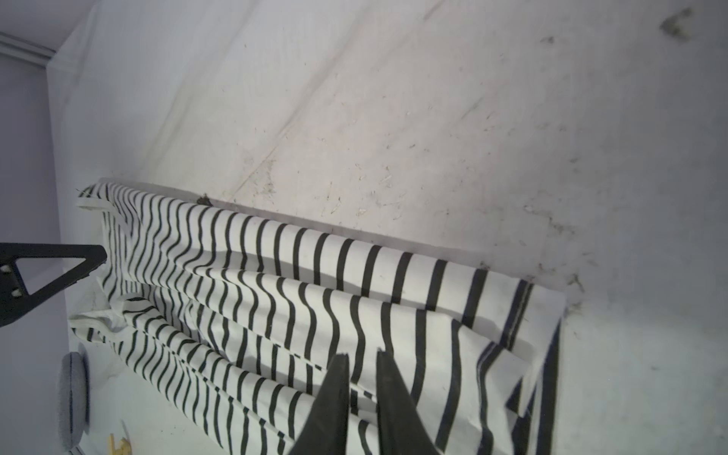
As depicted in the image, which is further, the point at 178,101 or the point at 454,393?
the point at 178,101

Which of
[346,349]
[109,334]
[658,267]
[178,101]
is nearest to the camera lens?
[658,267]

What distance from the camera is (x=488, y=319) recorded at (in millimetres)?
114

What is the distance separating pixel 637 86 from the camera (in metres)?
0.095

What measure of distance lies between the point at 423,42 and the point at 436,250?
4.03 inches

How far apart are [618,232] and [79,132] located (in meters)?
0.651

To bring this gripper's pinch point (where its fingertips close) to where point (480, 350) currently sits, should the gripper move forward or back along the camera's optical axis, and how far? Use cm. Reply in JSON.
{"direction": "forward", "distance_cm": 1.9}

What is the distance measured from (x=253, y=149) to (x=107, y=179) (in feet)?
1.035

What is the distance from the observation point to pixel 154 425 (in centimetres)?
32.1

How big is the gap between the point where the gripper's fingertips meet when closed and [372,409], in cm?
8.3

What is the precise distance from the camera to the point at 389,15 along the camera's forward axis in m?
0.142

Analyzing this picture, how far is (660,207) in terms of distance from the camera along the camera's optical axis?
94 mm

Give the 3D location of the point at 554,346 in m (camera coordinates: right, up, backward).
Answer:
(0.085, -0.052, -0.111)

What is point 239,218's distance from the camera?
204 millimetres

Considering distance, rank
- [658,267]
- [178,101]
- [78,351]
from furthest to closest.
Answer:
1. [78,351]
2. [178,101]
3. [658,267]

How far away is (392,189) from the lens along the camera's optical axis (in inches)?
5.75

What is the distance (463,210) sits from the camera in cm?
12.8

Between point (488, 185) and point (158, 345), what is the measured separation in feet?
1.196

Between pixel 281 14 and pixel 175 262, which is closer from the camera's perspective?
pixel 281 14

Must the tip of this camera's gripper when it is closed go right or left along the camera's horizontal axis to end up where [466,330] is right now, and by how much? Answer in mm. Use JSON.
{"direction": "right", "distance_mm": 50}

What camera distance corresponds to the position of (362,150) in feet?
0.508

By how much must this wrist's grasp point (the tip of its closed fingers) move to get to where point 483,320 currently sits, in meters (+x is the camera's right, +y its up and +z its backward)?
(0.057, 0.008, -0.021)

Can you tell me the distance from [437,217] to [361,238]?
4.8 cm

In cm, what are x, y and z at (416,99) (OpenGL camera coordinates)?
(3.0, 6.0, -13.7)

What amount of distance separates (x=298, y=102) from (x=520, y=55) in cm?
13.1

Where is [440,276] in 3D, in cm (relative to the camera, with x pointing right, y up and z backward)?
(3.9, -2.6, -12.6)

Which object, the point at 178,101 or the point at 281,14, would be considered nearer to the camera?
the point at 281,14
